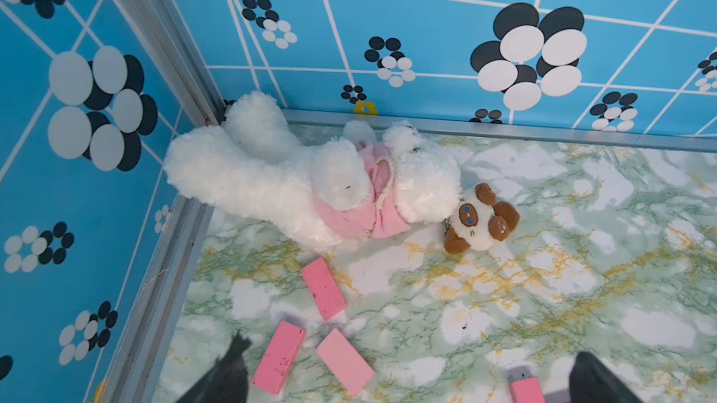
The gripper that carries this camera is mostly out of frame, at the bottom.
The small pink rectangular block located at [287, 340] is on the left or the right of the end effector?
Left.
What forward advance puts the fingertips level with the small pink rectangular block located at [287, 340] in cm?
Roughly 20.7 centimetres.
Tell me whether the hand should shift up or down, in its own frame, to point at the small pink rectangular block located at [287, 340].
Down.
